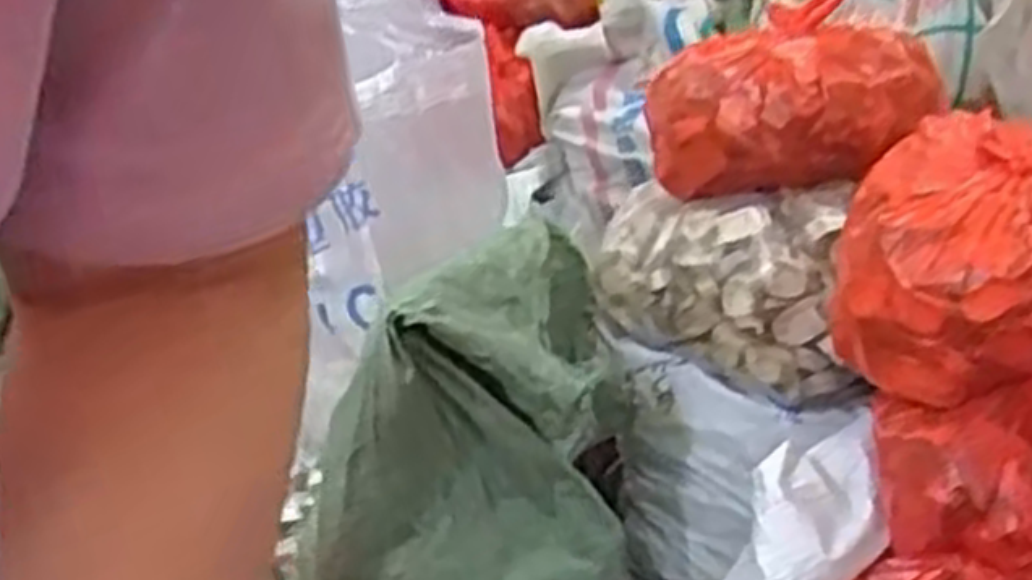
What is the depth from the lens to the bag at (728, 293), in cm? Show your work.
Edge pixels: (595, 285), (832, 285)
Real size across the line of sight ≈ 25.4 cm
Size in the image = 832 − 595 = 237 px
Focal length ≈ 1260 px
Distance from the camera = focal length × real size ÷ size in the image = 1260 × 25.4 ÷ 237 = 135.0 cm
